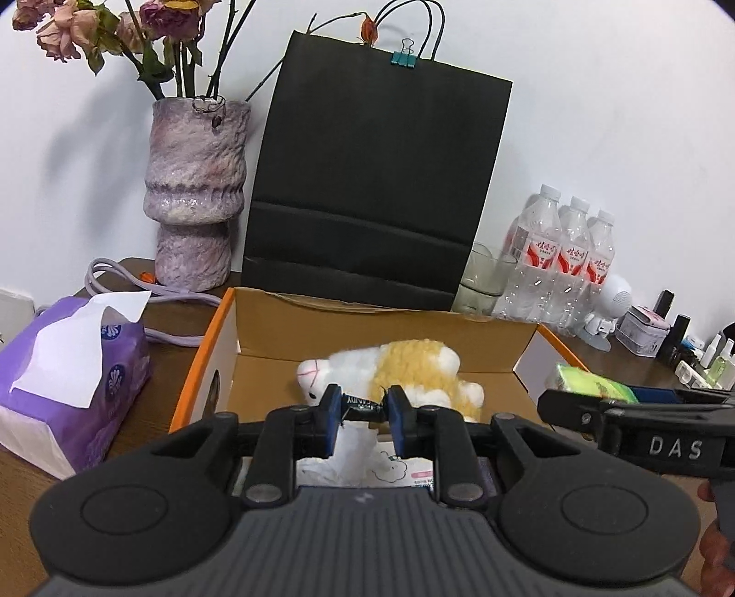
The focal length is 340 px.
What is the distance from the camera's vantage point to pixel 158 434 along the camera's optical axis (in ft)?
0.688

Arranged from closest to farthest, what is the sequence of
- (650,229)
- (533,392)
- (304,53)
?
(304,53), (533,392), (650,229)

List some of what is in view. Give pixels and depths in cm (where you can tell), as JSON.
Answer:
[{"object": "black paper bag", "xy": [376, 183], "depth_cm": 35.2}, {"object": "small black candy wrapper", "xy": [363, 404]}, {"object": "purple tissue pack", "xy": [73, 377]}, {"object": "yellow-and-white plush toy", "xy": [413, 367], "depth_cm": 20.2}, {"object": "orange-rimmed cardboard box", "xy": [202, 362], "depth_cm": 19.1}]

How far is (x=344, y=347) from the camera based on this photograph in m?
0.323

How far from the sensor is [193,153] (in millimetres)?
310

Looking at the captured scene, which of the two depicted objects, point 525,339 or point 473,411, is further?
point 525,339

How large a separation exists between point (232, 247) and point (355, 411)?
0.393 m

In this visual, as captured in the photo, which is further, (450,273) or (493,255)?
(493,255)

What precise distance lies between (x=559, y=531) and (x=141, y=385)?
0.972 ft

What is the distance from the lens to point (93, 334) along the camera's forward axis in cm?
15.6

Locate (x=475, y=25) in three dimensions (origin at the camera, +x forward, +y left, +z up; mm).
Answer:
(346, -157, 404)

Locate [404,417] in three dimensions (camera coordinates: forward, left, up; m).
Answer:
(0.105, -0.012, -0.034)

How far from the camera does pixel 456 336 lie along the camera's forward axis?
13.20 inches

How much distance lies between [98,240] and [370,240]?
0.489m

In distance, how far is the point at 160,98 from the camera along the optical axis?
289mm

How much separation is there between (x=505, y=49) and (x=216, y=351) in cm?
52.8

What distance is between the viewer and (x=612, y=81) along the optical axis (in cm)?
36.6

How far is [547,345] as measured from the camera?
33.5cm
